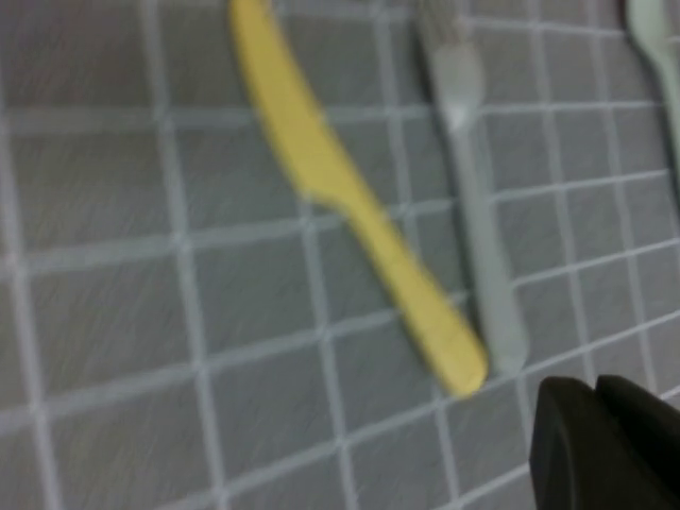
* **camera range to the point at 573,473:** 8.1 cm
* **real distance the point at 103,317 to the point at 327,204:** 9.3 cm
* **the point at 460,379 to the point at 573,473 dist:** 18.9 cm
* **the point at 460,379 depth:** 26.7 cm
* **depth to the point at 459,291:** 28.1 cm
